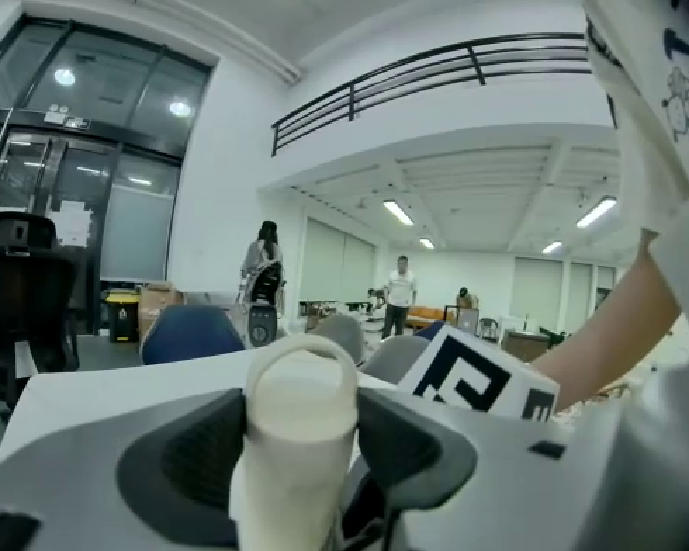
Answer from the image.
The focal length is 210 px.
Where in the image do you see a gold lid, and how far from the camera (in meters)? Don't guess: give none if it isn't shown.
none

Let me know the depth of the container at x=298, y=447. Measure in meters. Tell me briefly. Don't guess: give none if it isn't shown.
Estimated at 0.08 m.

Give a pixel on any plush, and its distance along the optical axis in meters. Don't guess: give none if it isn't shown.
none

